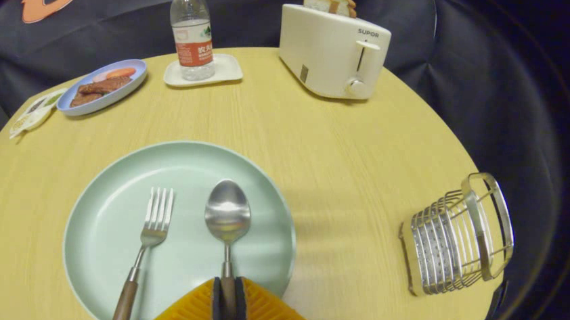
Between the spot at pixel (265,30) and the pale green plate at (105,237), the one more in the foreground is the pale green plate at (105,237).
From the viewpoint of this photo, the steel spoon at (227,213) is 17 cm away.
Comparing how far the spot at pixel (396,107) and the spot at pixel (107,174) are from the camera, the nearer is the spot at pixel (107,174).
